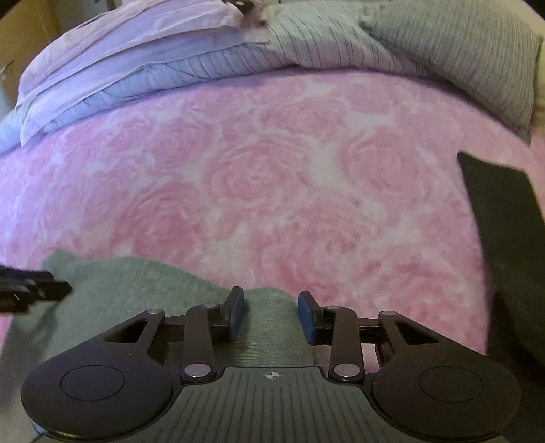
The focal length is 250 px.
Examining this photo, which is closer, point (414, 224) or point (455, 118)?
point (414, 224)

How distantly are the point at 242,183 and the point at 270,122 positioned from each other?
125 millimetres

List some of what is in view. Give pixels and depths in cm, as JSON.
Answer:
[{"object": "rumpled striped duvet", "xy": [170, 68], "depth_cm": 42.8}]

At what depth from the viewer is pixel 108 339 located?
6.2 cm

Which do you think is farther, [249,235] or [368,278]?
[249,235]

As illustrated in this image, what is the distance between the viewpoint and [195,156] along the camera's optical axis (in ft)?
1.038

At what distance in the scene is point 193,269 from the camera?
22.1cm

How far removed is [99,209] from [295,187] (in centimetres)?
25.6

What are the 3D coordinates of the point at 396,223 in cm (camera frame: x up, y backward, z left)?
(0.9, -21.3, -11.8)

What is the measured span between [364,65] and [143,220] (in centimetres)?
50.8

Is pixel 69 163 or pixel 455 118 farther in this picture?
pixel 69 163

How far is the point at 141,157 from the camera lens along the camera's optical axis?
1.107ft

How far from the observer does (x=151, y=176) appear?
1.009 feet

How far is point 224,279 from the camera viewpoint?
212mm

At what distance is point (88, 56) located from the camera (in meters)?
0.375

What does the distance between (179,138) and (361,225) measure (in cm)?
28.8

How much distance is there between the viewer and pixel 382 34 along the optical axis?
369mm

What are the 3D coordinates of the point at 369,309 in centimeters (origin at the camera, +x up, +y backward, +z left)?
(-5.6, -16.9, -7.4)
